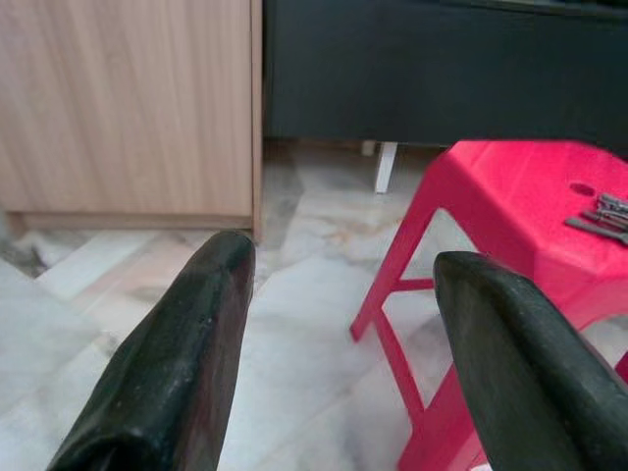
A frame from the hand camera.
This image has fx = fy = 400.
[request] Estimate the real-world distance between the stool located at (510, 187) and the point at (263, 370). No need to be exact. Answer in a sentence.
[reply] Between the stool located at (510, 187) and the point at (263, 370), the distance is 53 cm.
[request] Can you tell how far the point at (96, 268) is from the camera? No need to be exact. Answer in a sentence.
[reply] Seen from the camera, the point at (96, 268) lies at a depth of 89 cm.
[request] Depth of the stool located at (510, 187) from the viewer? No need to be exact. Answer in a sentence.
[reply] Looking through the camera, the stool located at (510, 187) is about 45 cm away.
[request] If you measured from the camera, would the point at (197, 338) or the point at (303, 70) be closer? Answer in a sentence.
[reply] For the point at (197, 338) versus the point at (303, 70), closer to the camera is the point at (197, 338).
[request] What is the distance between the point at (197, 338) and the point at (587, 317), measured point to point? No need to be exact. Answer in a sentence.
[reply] Taking depth into account, the point at (197, 338) and the point at (587, 317) are 42 cm apart.
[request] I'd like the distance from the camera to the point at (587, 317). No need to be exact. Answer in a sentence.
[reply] The distance from the camera to the point at (587, 317) is 38 cm.
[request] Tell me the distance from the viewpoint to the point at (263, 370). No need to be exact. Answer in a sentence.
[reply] The camera sees the point at (263, 370) at a depth of 74 cm.
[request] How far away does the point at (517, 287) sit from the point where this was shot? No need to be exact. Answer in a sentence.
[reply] From where the picture was taken, the point at (517, 287) is about 7 cm away.
